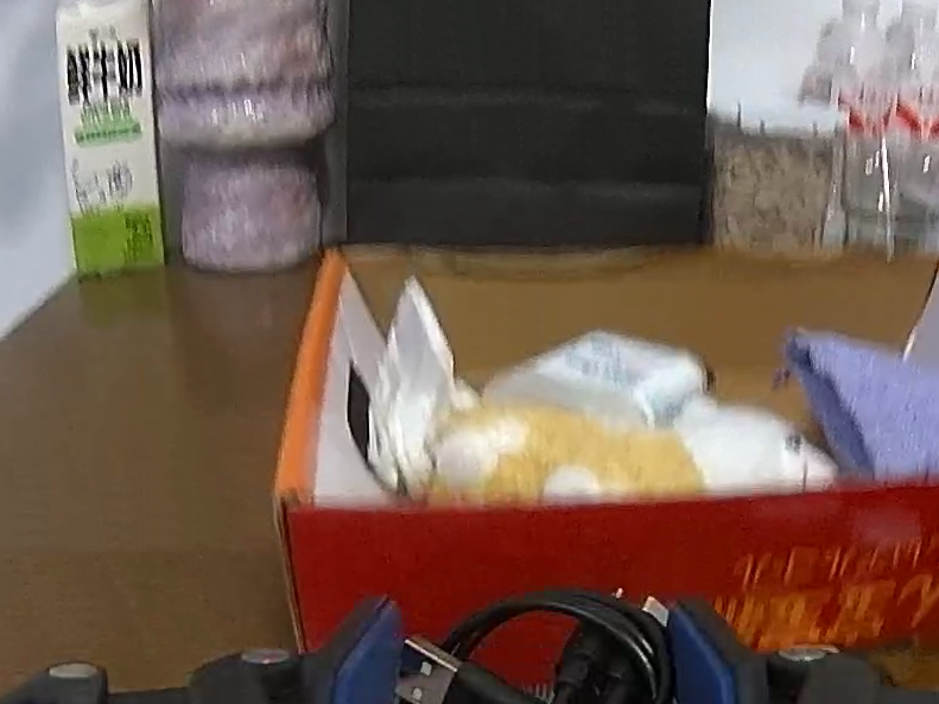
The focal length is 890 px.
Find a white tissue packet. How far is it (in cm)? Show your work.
Location: (613, 378)
Edges: (524, 363), (703, 393)
Apparent size = √((703 − 524)² + (393 − 363)²) = 181 px
Real size ≈ 7.5 cm
Distance = focal length × real size ÷ apparent size = 890 × 7.5 ÷ 181 = 36.9 cm
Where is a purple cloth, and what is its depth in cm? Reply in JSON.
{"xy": [896, 420], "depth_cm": 29.6}
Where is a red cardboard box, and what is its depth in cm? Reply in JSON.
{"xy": [856, 565], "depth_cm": 23.9}
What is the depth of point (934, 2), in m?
0.69
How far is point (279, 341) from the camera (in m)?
0.50
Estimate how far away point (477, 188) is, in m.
0.61
